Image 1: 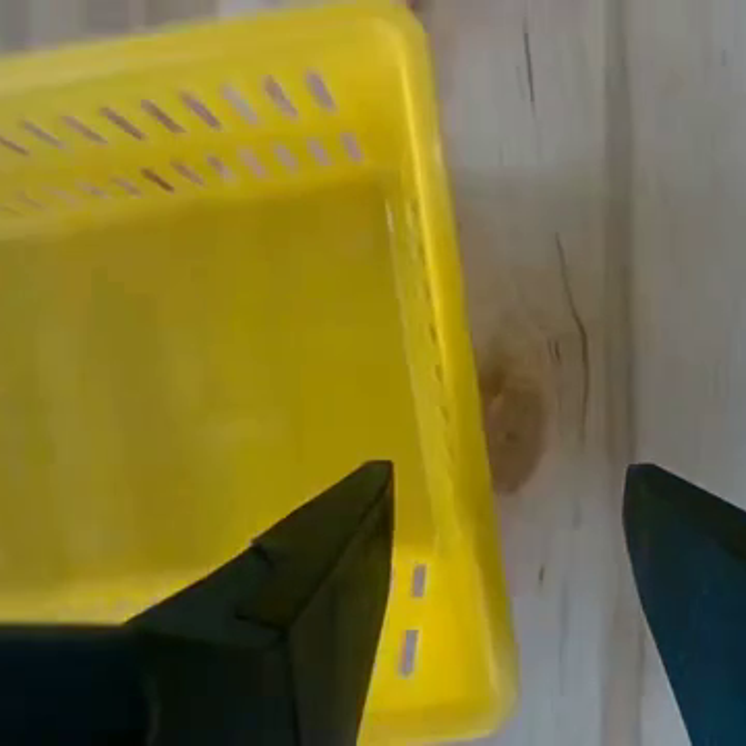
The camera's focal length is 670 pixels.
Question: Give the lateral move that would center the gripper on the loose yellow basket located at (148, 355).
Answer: left by 86 mm

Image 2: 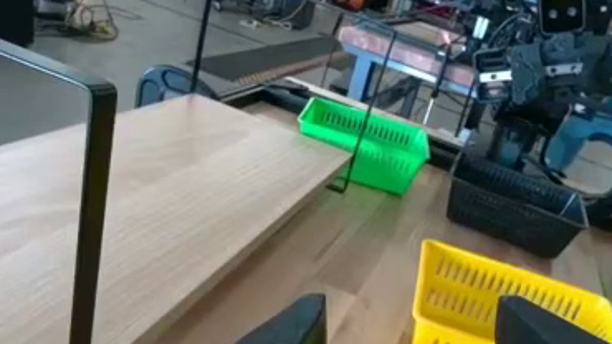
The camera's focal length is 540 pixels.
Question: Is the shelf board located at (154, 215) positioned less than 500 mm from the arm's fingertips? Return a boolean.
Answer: true

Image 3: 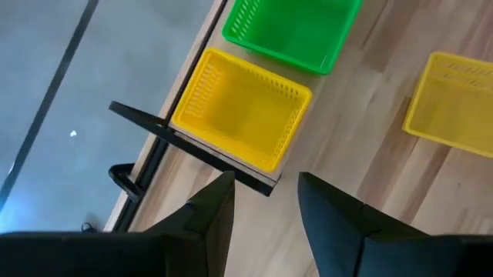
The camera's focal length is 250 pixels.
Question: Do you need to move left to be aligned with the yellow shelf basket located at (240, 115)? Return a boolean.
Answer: true

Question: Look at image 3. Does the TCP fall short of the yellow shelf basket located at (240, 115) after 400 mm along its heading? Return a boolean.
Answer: false

